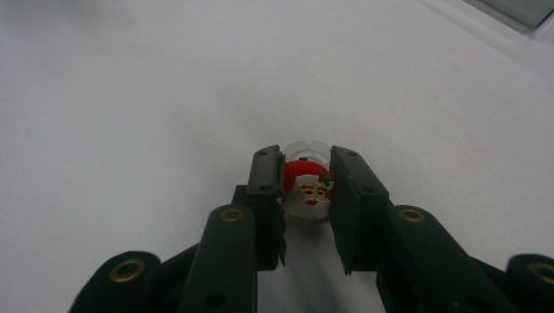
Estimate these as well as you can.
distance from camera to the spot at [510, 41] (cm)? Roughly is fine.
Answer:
About 16 centimeters.
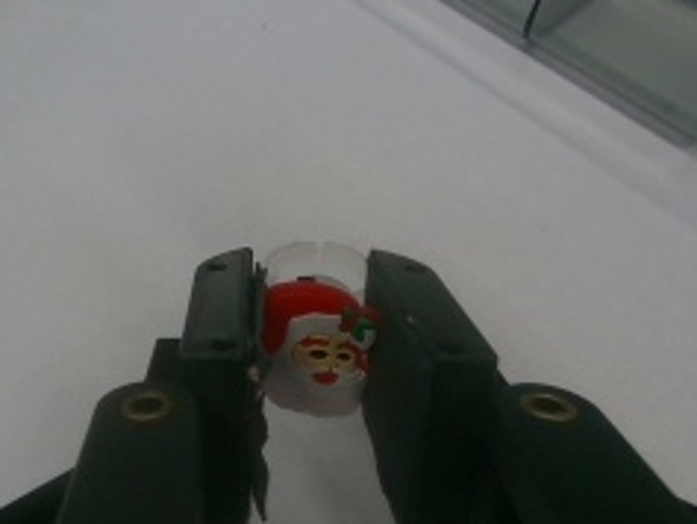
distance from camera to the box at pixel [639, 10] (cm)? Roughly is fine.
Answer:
About 24 centimeters.
